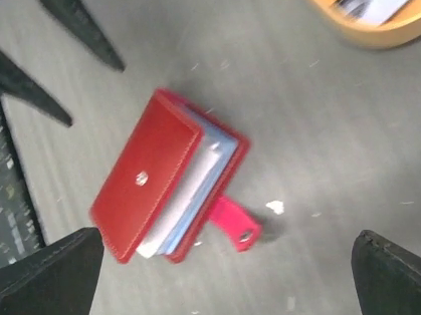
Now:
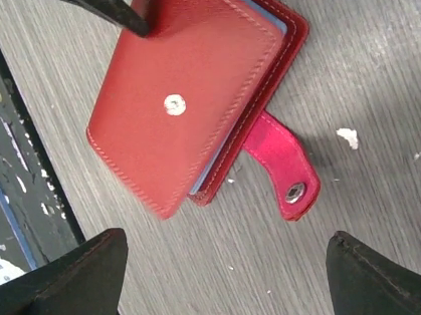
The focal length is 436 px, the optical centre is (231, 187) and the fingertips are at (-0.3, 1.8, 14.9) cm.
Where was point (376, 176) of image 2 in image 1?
[295, 230]
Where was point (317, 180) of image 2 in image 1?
[259, 227]
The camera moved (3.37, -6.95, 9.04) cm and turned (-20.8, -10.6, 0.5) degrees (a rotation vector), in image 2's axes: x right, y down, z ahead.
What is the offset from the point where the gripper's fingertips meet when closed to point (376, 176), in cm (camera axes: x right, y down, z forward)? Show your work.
Same point in image 1: (295, 230)
Lens distortion: small
Corrected for the turn = (295, 230) rotated by (20.8, 10.6, -0.5) degrees = (385, 66)
Disparity in y = 66 - 176 = -110 px
Pixels from centre = 66 - 187 = -121 px
Depth = (focal length * move down - pixels from centre * move ahead) / disparity = (436 * (-6.95) - (-121) * 9.04) / (-110) = (-3030.2 - (-1093.84)) / (-110) = -1936.36 / (-110) = 17.6 cm
Right of the camera = (x - centre x) * depth / focal length = (376 - 231) * 17.6 / 436 = 5.9 cm
Down from the camera = (y - centre y) * depth / focal length = (176 - 187) * 17.6 / 436 = -0.4 cm
From the fingertips = (right, down, depth) - fingertips = (5.9, -0.4, 17.6) - (-0.3, 1.8, 14.9) = (6.2, -2.2, 2.7) cm
Between the fingers? no
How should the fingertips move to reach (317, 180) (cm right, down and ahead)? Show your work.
Same point in image 1: (259, 227)
Lens distortion: small
Corrected for the turn = (259, 227) rotated by (20.8, 10.6, -0.5) degrees = (345, 63)
Disparity in y = 63 - 180 = -117 px
Pixels from centre = 63 - 187 = -124 px
Depth = (focal length * move down - pixels from centre * move ahead) / disparity = (436 * (-6.95) - (-124) * 9.04) / (-117) = (-3030.2 - (-1120.96)) / (-117) = -1909.24 / (-117) = 16.3 cm
Right of the camera = (x - centre x) * depth / focal length = (317 - 231) * 16.3 / 436 = 3.2 cm
Down from the camera = (y - centre y) * depth / focal length = (180 - 187) * 16.3 / 436 = -0.3 cm
From the fingertips = (right, down, depth) - fingertips = (3.2, -0.3, 16.3) - (-0.3, 1.8, 14.9) = (3.5, -2.1, 1.4) cm
Between the fingers? no
